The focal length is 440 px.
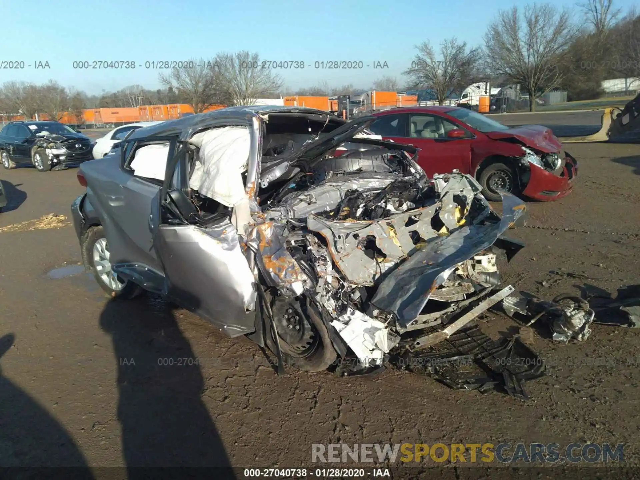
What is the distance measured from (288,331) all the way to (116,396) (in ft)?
4.52

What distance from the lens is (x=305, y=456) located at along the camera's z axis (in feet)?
8.86

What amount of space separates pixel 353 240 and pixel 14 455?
2.63m

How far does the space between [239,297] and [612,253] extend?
460 cm

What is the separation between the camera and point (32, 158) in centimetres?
1591

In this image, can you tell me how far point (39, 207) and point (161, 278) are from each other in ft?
26.7

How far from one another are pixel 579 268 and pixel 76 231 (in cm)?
587

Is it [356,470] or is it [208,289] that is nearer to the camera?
[356,470]

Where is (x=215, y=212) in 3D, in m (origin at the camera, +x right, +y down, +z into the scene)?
(-0.89, -0.24, 3.77)

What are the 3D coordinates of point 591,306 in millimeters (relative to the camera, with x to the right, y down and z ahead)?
(2483, 606, 4059)

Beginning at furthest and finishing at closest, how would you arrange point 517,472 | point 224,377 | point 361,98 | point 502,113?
point 502,113 → point 361,98 → point 224,377 → point 517,472

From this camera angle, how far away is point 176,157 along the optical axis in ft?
11.9

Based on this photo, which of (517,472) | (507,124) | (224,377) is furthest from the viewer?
(507,124)

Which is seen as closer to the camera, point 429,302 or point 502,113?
point 429,302

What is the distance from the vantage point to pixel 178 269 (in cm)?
368

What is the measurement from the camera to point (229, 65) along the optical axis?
2805 cm

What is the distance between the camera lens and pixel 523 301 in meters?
4.06

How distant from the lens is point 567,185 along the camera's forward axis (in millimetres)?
7547

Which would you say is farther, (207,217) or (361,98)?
(361,98)

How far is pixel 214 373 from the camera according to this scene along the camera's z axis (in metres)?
3.58

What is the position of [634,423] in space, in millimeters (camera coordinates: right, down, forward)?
(1968, 1145, 2771)

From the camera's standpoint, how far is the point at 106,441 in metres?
2.88

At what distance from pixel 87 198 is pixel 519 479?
4837 millimetres
